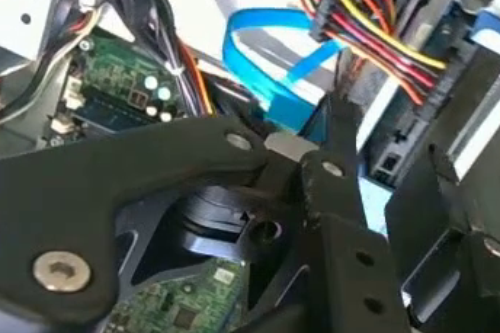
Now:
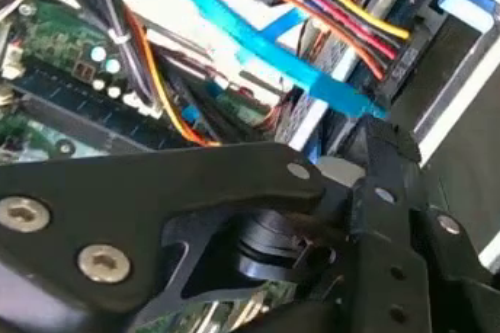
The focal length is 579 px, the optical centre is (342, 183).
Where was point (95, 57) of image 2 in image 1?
[147, 85]
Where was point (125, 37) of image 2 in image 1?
[180, 68]
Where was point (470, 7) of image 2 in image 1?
[499, 39]
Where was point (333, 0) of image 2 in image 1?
[374, 35]
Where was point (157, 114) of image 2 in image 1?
hidden
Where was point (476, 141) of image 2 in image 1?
out of view
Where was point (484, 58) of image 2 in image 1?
out of view
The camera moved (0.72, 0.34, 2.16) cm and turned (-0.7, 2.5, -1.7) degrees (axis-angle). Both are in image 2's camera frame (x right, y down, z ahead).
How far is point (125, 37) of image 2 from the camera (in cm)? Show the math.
Same point in image 1: (180, 68)
Lens distortion: small
Corrected for the turn = (180, 68) rotated by (0.7, -2.5, 1.7) degrees = (156, 54)
Parallax in x = 156 - 125 = 31 px
Pixels from centre = 156 - 342 = -186 px
Depth = (focal length · move right - pixels from centre · move ahead) / parallax = (579 · 0.72 - (-186) · 2.16) / 31 = (416.88 - (-401.76)) / 31 = 818.64 / 31 = 26.4 cm
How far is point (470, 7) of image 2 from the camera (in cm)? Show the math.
Same point in image 1: (499, 39)
Lens distortion: small
Corrected for the turn = (499, 39) rotated by (0.7, -2.5, 1.7) degrees = (477, 37)
Parallax in y = 37 - 7 = 30 px
Pixels from centre = 37 - 183 = -146 px
Depth = (focal length · move down - pixels from centre · move ahead) / parallax = (579 · 0.34 - (-146) · 2.16) / 30 = (196.86 - (-315.36)) / 30 = 512.22 / 30 = 17.1 cm
